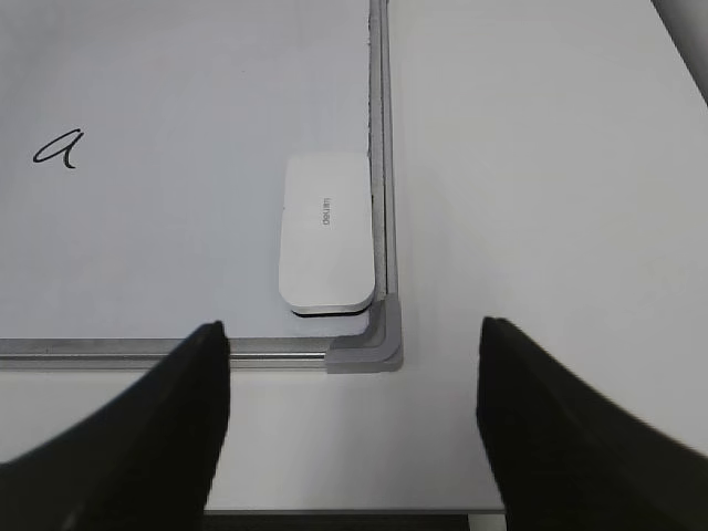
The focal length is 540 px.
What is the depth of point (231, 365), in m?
0.344
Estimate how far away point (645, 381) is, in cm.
32.8
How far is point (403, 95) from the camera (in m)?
0.480
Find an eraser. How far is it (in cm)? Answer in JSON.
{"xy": [326, 232], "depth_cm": 37.3}
